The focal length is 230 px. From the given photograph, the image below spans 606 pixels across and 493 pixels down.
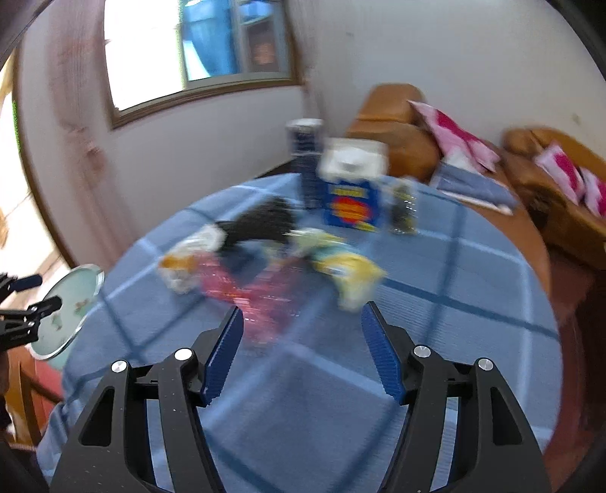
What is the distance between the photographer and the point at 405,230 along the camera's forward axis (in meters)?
0.284

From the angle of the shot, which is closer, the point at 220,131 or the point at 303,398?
the point at 303,398

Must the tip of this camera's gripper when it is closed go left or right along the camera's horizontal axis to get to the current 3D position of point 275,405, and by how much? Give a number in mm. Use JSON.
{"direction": "left", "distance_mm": 19}

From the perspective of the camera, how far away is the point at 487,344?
14.3cm

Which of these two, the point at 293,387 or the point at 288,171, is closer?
the point at 293,387

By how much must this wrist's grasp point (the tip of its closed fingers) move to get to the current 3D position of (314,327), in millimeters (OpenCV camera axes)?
(12, 33, 68)

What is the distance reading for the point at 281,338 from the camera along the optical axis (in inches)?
7.51

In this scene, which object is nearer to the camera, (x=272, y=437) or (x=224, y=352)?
(x=224, y=352)

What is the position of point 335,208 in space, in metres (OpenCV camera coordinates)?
(0.046, -0.053, 0.302)

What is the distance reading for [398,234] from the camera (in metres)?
0.286

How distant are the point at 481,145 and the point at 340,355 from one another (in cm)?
178.1

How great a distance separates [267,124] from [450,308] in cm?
206.6

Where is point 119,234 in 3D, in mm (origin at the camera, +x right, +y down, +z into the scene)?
(-940, -73, 954)

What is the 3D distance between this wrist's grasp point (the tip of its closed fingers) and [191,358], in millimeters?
72

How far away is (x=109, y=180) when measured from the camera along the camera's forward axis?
91.1 centimetres

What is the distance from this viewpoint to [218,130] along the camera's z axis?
145.8cm

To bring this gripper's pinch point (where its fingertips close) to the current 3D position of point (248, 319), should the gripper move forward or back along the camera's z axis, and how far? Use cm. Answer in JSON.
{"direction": "forward", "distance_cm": 6.0}

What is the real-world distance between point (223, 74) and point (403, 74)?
167.6cm

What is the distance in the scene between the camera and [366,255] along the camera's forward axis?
0.863ft

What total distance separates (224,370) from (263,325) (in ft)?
0.383

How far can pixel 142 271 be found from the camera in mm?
270

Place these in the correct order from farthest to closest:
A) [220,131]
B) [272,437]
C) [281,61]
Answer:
[281,61] > [220,131] > [272,437]

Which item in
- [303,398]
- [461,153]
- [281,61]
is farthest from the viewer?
[281,61]

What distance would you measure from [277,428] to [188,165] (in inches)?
62.31

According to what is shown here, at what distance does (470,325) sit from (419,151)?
997mm

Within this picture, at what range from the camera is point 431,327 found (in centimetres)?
17.5

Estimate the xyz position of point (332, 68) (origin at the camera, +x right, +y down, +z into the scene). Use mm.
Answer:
(344, -1906, 1920)
